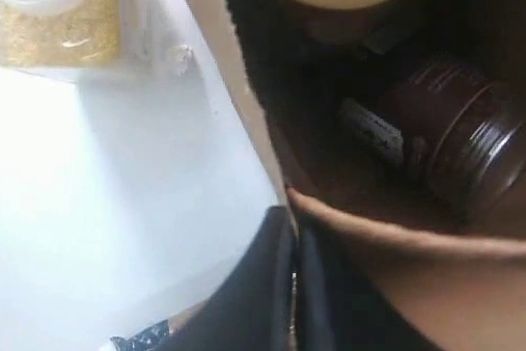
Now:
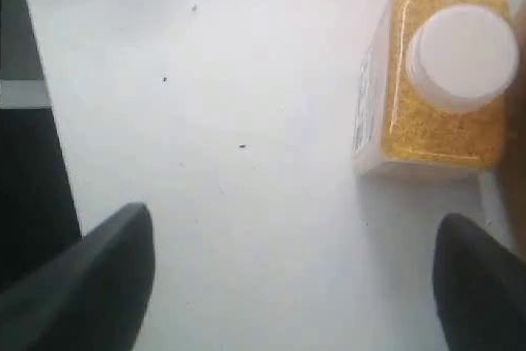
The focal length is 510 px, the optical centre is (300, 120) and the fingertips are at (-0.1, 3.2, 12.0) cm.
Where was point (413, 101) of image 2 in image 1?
[9, 12]
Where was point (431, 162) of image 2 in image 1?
[46, 67]
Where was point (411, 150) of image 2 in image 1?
[24, 56]
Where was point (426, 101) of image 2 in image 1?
[18, 9]
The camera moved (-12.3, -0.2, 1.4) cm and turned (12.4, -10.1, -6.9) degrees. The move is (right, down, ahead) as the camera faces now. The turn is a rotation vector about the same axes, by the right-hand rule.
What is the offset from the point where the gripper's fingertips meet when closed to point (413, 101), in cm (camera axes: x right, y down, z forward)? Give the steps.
Same point in image 1: (9, 12)
Lens distortion: small
Without the rotation = (9, 12) rotated by (-12.4, 10.1, 6.9) degrees = (131, 102)
Shift in x = 131 - 413 = -282 px
Pixels from centre = 131 - 300 = -169 px
Depth = (focal length * move right - pixels from centre * move ahead) / shift = (510 * (-12.3) - (-169) * 1.4) / (-282) = (-6273 - (-236.6)) / (-282) = -6036.4 / (-282) = 21.4 cm
Right of the camera = (x - centre x) * depth / focal length = (413 - 300) * 21.4 / 510 = 4.7 cm
Down from the camera = (y - centre y) * depth / focal length = (101 - 120) * 21.4 / 510 = -0.8 cm
From the fingertips = (right, down, depth) - fingertips = (4.7, -0.8, 21.4) - (-0.1, 3.2, 12.0) = (4.8, -4.0, 9.4) cm
Between the fingers? no
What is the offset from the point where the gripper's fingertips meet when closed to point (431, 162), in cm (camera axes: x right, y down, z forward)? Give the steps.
Same point in image 1: (46, 67)
Lens distortion: small
Without the rotation = (46, 67) rotated by (-12.4, 10.1, 6.9) degrees = (152, 155)
Shift in x = 152 - 431 = -279 px
Pixels from centre = 152 - 300 = -148 px
Depth = (focal length * move right - pixels from centre * move ahead) / shift = (510 * (-12.3) - (-148) * 1.4) / (-279) = (-6273 - (-207.2)) / (-279) = -6065.8 / (-279) = 21.7 cm
Right of the camera = (x - centre x) * depth / focal length = (431 - 300) * 21.7 / 510 = 5.6 cm
Down from the camera = (y - centre y) * depth / focal length = (162 - 120) * 21.7 / 510 = 1.8 cm
From the fingertips = (right, down, depth) - fingertips = (5.6, 1.8, 21.7) - (-0.1, 3.2, 12.0) = (5.7, -1.4, 9.7) cm
Between the fingers? no
